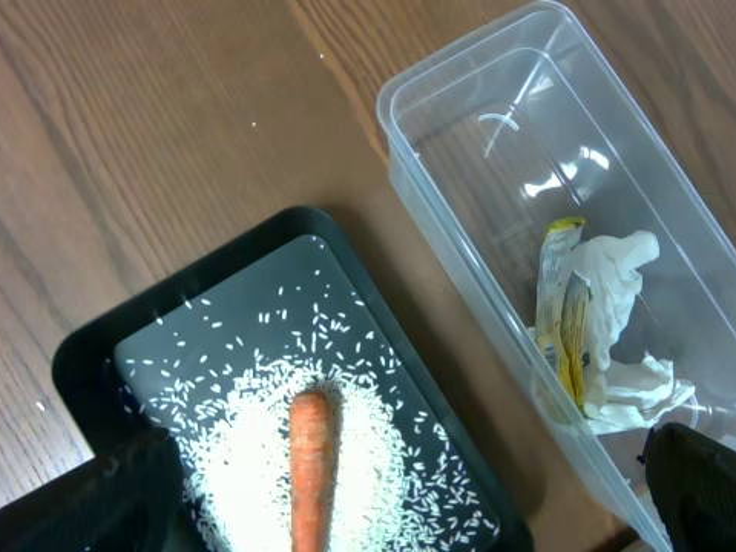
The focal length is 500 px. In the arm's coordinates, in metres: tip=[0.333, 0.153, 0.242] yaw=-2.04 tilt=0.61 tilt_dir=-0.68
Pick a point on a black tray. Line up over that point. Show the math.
Black tray: pixel (192, 331)
Going straight down, the gripper lands at: (353, 376)
Error right in the picture ~ -0.108 m
Error up in the picture ~ 0.029 m
Picture right, in the arm's axes = (cos(yaw), sin(yaw)) = (cos(-2.04), sin(-2.04)) = (-0.452, -0.892)
Picture up, in the arm's axes = (-sin(yaw), cos(yaw)) = (0.892, -0.452)
Move = error right * picture right + error up * picture up = -0.108 * (-0.452, -0.892) + 0.029 * (0.892, -0.452) = (0.075, 0.083) m
Target = tip + move = (0.333, 0.153) + (0.075, 0.083) = (0.408, 0.236) m
Distance to move = sqrt(0.075**2 + 0.083**2) = 0.112 m
Lined up already (within 0.02 m)? 0.112 >= 0.02, so no
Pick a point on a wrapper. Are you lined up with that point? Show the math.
Wrapper: pixel (568, 307)
Going straight down, the gripper lands at: (353, 376)
Error right in the picture ~ 0.125 m
Error up in the picture ~ 0.045 m
Picture right, in the arm's axes = (cos(yaw), sin(yaw)) = (cos(-2.04), sin(-2.04)) = (-0.452, -0.892)
Picture up, in the arm's axes = (-sin(yaw), cos(yaw)) = (0.892, -0.452)
Move = error right * picture right + error up * picture up = 0.125 * (-0.452, -0.892) + 0.045 * (0.892, -0.452) = (-0.016, -0.132) m
Target = tip + move = (0.333, 0.153) + (-0.016, -0.132) = (0.317, 0.021) m
Distance to move = sqrt((-0.016)**2 + (-0.132)**2) = 0.133 m
Lined up (within 0.02 m)? 0.133 >= 0.02, so no
